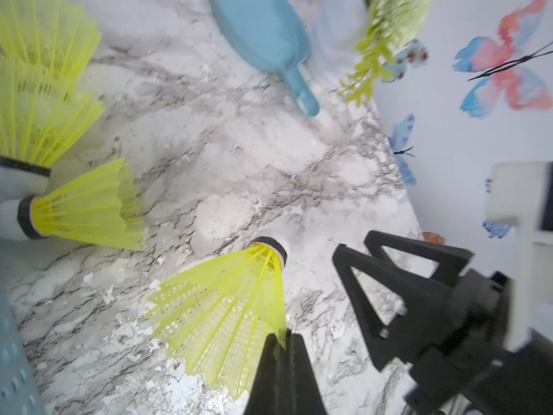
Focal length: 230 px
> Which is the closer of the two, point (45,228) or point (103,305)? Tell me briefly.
That's point (45,228).
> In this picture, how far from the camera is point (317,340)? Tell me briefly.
Depth: 27.8cm.
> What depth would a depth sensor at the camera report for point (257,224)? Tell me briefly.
Looks like 26.6cm.
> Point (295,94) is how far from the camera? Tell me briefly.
Estimated at 29.9cm.
